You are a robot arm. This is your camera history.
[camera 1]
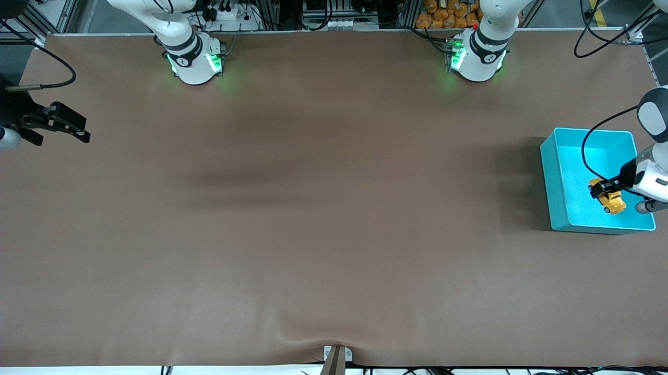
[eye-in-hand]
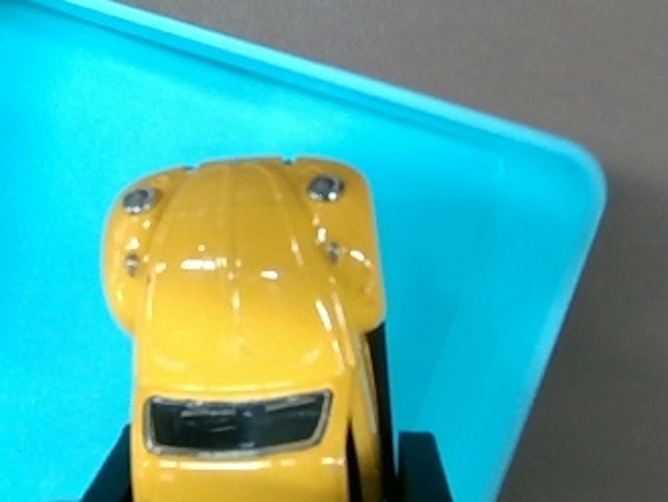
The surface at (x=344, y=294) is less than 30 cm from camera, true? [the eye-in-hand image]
Yes
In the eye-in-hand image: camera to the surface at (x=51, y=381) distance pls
33.9 cm
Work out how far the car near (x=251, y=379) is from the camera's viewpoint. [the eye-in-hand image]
12.3 cm
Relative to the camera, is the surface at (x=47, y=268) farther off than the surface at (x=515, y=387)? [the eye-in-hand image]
Yes
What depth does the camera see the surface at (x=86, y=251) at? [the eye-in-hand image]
32.6 cm
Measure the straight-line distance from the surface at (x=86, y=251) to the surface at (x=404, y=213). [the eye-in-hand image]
13.3 cm
